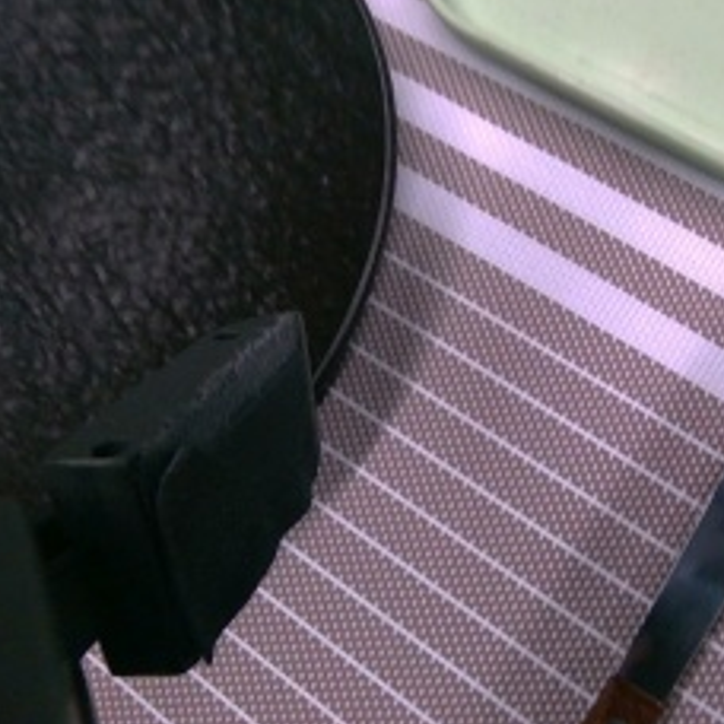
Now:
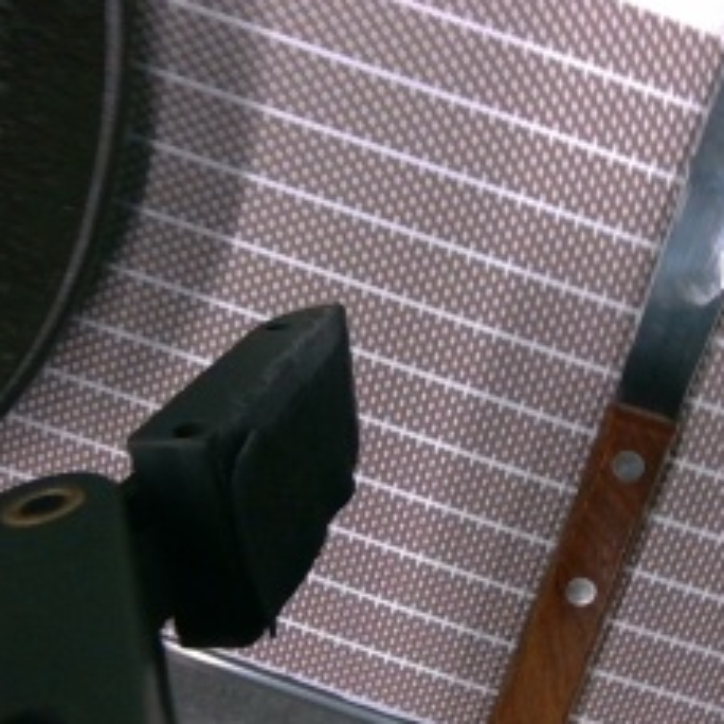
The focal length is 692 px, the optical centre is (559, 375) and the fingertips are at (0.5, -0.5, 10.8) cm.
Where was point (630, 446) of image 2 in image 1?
[621, 715]
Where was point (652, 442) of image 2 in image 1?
[641, 718]
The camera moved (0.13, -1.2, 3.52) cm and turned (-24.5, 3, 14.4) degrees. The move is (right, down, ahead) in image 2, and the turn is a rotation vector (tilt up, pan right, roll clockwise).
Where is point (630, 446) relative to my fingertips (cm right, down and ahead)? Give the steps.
Match in image 1: (621, 715)
Lens distortion: small
Corrected for the turn = (621, 715) rotated by (24.5, -3, -14.4) degrees = (619, 379)
Disparity in y = 379 − 446 = -67 px
Pixels from centre = 379 − 375 = 4 px
Depth = (focal length × move down − pixels from centre × move ahead) ÷ disparity = (692 × (-1.2) − 4 × 3.52) ÷ (-67) = (-830.4 − 14.08) ÷ (-67) = -844.48 ÷ (-67) = 12.6 cm
Right of the camera = (x − centre x) × depth ÷ focal length = (630 − 559) × 12.6 ÷ 692 = 1.3 cm
Down from the camera = (y − centre y) × depth ÷ focal length = (446 − 375) × 12.6 ÷ 692 = 1.3 cm
From the fingertips = (right, down, depth) − fingertips = (1.3, 1.3, 12.6) − (0.5, -0.5, 10.8) = (0.8, 1.8, 1.8) cm
Is that point where the fingertips would close? no
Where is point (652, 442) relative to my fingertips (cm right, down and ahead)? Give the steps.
Match in image 1: (641, 718)
Lens distortion: small
Corrected for the turn = (641, 718) rotated by (24.5, -3, -14.4) degrees = (637, 377)
Disparity in y = 377 − 442 = -65 px
Pixels from centre = 377 − 375 = 2 px
Depth = (focal length × move down − pixels from centre × move ahead) ÷ disparity = (692 × (-1.2) − 2 × 3.52) ÷ (-65) = (-830.4 − 7.04) ÷ (-65) = -837.44 ÷ (-65) = 12.9 cm
Right of the camera = (x − centre x) × depth ÷ focal length = (652 − 559) × 12.9 ÷ 692 = 1.7 cm
Down from the camera = (y − centre y) × depth ÷ focal length = (442 − 375) × 12.9 ÷ 692 = 1.2 cm
From the fingertips = (right, down, depth) − fingertips = (1.7, 1.2, 12.9) − (0.5, -0.5, 10.8) = (1.2, 1.7, 2.1) cm
Is that point where the fingertips would close? no
